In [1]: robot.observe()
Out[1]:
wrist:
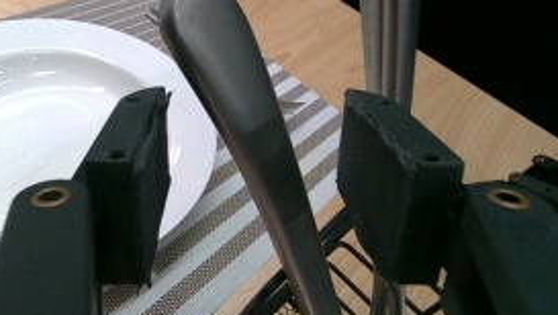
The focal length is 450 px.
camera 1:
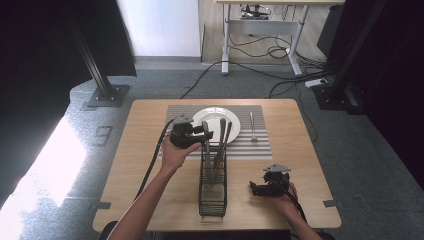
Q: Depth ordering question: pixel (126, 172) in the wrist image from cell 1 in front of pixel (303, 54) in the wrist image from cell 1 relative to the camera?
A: Yes.
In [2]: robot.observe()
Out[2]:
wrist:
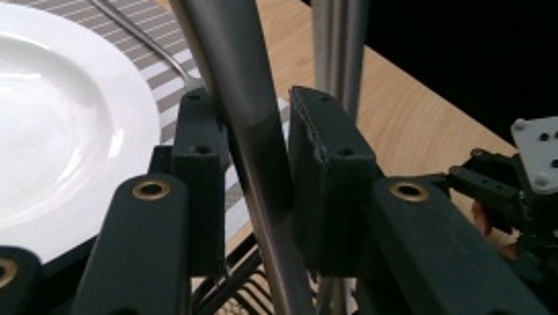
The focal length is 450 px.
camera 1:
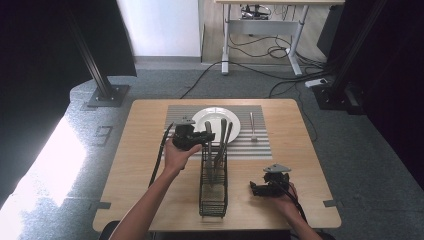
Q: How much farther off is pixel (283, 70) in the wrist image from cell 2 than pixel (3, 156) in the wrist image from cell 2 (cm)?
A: Approx. 17.7 cm.
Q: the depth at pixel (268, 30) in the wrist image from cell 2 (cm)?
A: Approx. 46.7 cm.
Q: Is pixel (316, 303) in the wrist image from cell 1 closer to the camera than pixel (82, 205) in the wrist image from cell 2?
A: Yes.
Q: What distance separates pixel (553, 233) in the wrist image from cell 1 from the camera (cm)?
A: Approx. 7.1 cm.
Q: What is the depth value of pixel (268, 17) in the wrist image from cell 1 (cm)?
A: Approx. 47.6 cm.
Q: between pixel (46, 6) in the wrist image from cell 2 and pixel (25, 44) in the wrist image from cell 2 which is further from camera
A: Pixel (46, 6) in the wrist image from cell 2.
